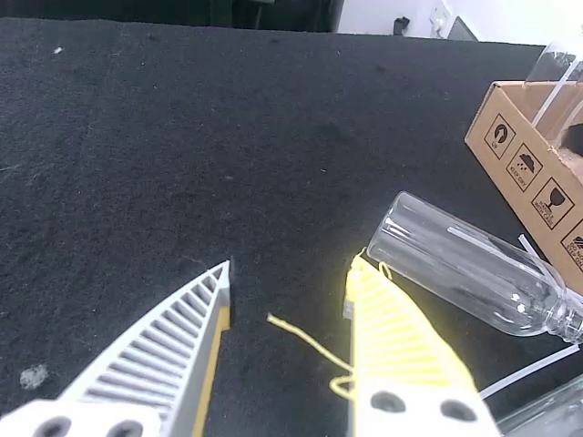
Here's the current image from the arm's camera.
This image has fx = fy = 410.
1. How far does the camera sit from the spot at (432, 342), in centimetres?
9.6 cm
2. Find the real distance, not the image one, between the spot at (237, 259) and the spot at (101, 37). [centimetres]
29.1 cm
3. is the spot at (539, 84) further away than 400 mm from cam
nope
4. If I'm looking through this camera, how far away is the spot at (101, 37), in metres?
0.401 m
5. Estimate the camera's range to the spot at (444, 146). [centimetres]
33.4 cm
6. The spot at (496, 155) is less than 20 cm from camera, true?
nope
